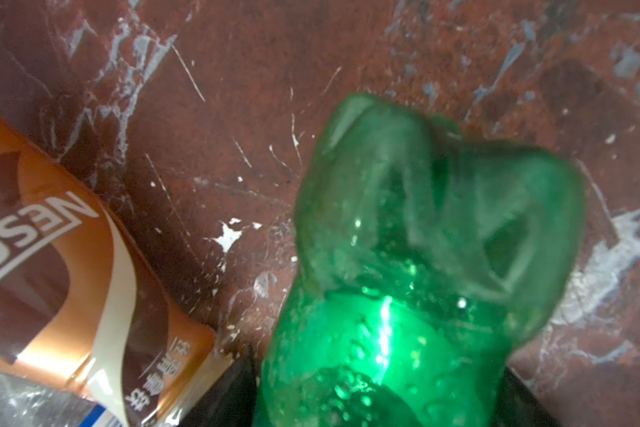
Gripper-to-orange-brown bottle alignment offset, please. Round it. -> The offset is 0.09 m to the left and 0.02 m up.
Project the fingertip-to-orange-brown bottle vector onto the approach axis: how long is it? Round it. -> Roughly 0.01 m ahead of the tips.
